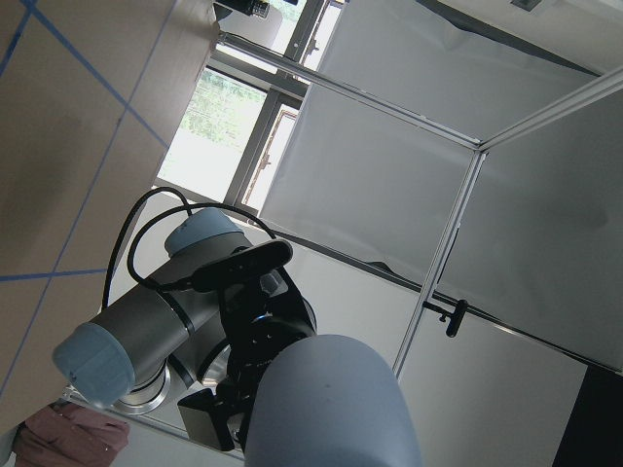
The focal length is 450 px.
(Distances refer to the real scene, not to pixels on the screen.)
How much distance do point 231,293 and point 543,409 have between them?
2.925 m

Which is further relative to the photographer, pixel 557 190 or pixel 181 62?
pixel 557 190

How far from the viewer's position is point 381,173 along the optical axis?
2777mm

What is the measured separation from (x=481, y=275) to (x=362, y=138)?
1120mm

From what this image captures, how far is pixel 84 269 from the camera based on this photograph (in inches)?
44.25

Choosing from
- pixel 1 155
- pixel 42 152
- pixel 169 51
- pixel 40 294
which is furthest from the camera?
pixel 169 51

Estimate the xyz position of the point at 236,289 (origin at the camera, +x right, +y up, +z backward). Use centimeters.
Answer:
(-6.6, -4.7, -39.7)

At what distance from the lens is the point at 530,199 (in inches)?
111.16

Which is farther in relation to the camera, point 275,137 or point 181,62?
point 275,137

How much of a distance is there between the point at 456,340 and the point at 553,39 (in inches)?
76.90

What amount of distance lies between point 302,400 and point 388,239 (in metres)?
2.631

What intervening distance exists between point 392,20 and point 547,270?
1.847m

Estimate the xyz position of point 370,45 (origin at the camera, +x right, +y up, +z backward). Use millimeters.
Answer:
(370, 1197, -2840)

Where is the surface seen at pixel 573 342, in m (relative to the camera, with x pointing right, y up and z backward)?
(1.637, -0.672, -2.815)

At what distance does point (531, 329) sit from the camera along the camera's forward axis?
9.180 feet

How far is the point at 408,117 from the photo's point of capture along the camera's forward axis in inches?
56.91

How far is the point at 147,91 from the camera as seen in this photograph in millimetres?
1060

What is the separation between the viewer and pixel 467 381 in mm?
2692

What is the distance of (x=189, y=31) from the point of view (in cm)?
115.8

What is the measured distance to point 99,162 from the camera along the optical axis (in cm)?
97.3

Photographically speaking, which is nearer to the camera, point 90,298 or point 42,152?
point 42,152

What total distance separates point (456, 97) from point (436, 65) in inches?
9.40

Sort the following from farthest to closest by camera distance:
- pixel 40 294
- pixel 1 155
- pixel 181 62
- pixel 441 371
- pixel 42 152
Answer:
pixel 441 371, pixel 181 62, pixel 40 294, pixel 42 152, pixel 1 155
